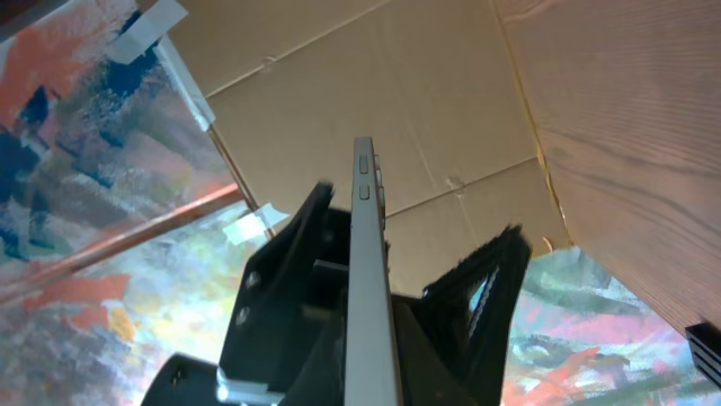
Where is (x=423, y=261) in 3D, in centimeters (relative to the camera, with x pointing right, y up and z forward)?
(14.7, -13.4, 81.8)

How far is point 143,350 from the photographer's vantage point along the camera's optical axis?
38.14 inches

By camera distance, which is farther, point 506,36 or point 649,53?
point 506,36

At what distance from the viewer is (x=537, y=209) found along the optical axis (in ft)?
2.49

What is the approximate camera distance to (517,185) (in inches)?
29.41

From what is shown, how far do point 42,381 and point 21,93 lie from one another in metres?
0.80

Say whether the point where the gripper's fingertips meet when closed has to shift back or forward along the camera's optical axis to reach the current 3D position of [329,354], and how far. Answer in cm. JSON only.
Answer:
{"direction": "back", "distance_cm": 2.4}

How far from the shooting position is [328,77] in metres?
0.70

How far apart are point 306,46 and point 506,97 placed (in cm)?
39.0

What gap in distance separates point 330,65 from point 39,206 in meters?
0.77

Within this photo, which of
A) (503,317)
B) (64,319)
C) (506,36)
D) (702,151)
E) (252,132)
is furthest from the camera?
(64,319)

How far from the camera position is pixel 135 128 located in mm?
773

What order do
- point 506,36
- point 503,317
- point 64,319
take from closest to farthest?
point 503,317 < point 506,36 < point 64,319

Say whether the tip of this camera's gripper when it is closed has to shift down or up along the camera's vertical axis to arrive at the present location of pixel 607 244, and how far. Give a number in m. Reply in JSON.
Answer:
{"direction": "down", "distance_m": 0.034}

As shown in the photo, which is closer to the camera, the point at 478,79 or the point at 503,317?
the point at 503,317

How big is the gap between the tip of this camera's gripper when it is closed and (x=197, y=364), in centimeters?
16.2

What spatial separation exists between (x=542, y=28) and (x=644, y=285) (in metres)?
0.39

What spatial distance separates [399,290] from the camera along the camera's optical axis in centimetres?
84.7

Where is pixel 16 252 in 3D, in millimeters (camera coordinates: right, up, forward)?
(-847, -127, 900)

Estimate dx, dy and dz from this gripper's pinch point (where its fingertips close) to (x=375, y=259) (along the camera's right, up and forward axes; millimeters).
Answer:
(5, 19, 2)

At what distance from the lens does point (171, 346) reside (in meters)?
0.95

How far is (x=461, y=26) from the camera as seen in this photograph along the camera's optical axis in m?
0.66

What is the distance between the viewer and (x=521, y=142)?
719 millimetres

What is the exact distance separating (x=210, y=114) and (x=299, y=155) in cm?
19.9

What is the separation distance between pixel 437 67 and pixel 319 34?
22.9cm

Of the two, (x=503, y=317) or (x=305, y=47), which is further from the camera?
(x=305, y=47)

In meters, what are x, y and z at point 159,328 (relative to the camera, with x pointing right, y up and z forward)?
(-0.514, -0.332, 0.943)
